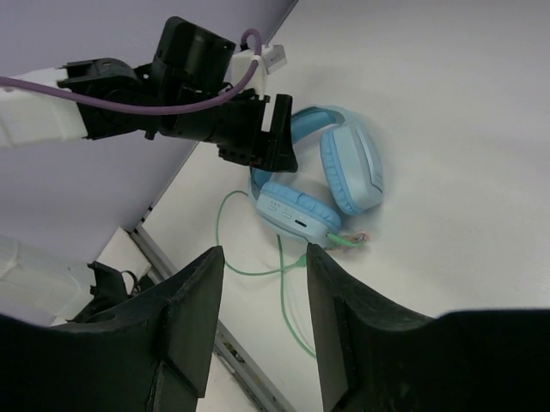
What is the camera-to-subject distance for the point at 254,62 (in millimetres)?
385

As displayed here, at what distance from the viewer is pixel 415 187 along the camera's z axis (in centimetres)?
40.5

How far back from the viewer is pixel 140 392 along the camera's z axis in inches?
2.39

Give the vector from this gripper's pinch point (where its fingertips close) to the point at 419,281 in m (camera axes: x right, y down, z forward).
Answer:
(0.156, 0.058, 0.208)

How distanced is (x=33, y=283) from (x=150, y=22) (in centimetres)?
50.9

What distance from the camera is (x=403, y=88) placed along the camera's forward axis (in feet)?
1.568

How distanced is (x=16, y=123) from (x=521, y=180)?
1.572 feet

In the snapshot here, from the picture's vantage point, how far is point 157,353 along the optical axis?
64 mm

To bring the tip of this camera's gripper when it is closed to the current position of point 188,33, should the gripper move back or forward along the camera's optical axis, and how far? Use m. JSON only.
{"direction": "forward", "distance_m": 0.171}

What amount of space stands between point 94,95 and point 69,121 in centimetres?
3.4

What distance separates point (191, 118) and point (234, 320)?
279 mm

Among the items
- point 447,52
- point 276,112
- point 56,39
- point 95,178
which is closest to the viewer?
point 276,112

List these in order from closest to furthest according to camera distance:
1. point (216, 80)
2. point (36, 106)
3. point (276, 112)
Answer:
point (36, 106)
point (216, 80)
point (276, 112)

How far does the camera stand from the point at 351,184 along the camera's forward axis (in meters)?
0.367

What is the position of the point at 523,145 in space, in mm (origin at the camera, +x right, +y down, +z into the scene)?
(262, -67, 356)

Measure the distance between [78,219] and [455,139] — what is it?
69.9 cm

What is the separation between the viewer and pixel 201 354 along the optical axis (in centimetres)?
9.7

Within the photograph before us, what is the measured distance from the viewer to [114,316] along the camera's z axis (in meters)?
0.076

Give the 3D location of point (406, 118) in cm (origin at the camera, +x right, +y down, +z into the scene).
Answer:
(17.4, -12.0, 45.3)

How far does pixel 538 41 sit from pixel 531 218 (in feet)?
0.744

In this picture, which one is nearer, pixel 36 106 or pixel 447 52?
pixel 36 106

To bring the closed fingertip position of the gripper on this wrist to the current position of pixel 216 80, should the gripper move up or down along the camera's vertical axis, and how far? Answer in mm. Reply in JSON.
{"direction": "up", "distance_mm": 152}

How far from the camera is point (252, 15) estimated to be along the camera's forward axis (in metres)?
0.754

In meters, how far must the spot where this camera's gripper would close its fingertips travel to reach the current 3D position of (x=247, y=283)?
0.353

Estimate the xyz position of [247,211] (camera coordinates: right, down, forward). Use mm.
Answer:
(-48, 5, 551)
